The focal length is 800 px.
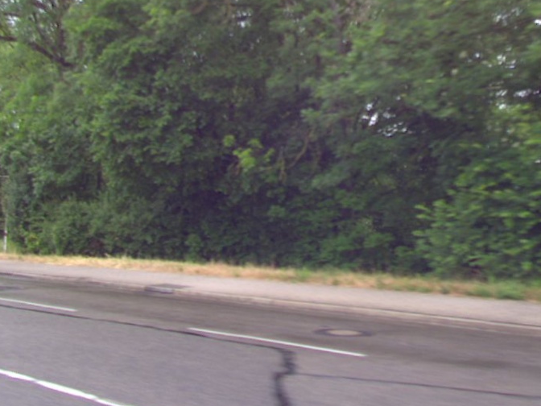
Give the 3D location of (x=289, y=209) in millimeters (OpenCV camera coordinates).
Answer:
(552, 171, 22814)

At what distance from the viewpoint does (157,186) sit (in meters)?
27.9

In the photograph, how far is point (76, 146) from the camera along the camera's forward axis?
88.9ft

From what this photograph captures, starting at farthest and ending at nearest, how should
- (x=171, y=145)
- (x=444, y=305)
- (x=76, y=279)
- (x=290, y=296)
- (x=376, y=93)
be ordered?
(x=171, y=145) > (x=76, y=279) > (x=376, y=93) > (x=290, y=296) > (x=444, y=305)

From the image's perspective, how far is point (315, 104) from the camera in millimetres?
21407

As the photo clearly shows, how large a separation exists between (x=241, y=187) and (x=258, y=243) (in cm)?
245

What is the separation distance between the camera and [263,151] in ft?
80.0

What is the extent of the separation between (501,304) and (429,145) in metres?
6.28

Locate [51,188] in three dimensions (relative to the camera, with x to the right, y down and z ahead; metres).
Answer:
(-7.33, -0.45, 27.26)

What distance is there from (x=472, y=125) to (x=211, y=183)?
1005cm

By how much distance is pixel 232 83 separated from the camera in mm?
23011

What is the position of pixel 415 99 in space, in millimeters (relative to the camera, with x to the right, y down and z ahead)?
(2886, -2008, 15920)

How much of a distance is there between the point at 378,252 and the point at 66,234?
10592mm

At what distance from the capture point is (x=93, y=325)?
11.1m

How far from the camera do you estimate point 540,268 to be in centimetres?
1487

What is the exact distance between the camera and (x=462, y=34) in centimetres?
1666

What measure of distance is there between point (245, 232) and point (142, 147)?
4351 millimetres

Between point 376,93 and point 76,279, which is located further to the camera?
point 76,279

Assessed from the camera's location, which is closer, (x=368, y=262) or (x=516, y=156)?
(x=516, y=156)

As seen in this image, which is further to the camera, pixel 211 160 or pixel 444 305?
pixel 211 160

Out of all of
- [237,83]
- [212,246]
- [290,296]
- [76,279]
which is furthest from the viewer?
[212,246]

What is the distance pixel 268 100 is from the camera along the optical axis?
81.2ft

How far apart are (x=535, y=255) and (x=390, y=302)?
3.29m
